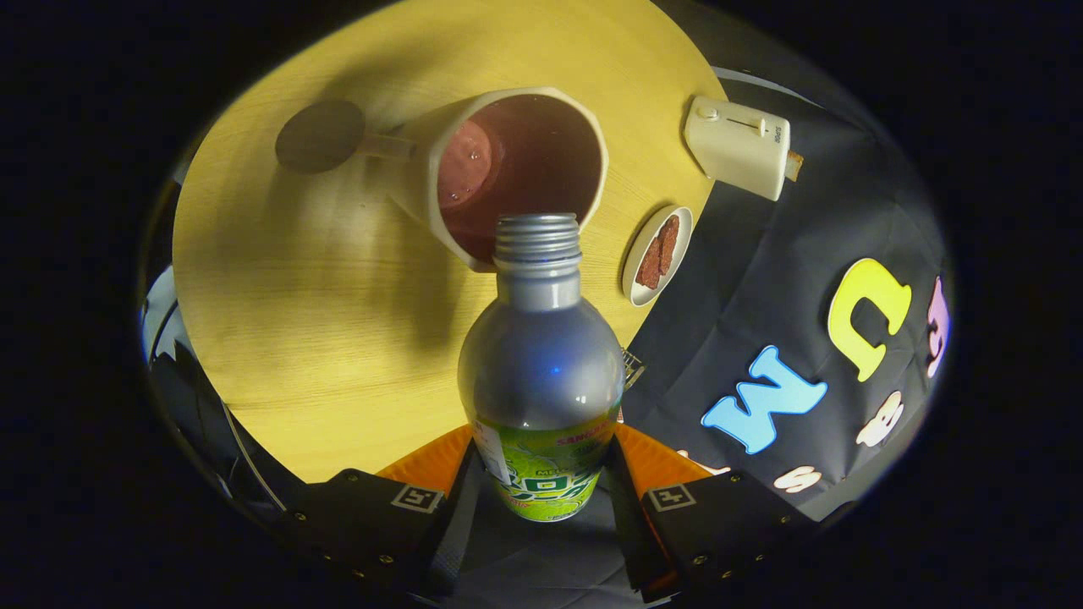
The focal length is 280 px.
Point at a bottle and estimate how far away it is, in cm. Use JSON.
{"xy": [539, 358], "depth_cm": 8.0}
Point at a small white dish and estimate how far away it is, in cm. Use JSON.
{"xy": [640, 294], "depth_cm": 45.0}
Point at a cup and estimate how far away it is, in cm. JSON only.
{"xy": [509, 157], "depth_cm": 14.2}
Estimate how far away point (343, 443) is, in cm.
21.1
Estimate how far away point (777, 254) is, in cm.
49.3
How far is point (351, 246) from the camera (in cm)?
14.1
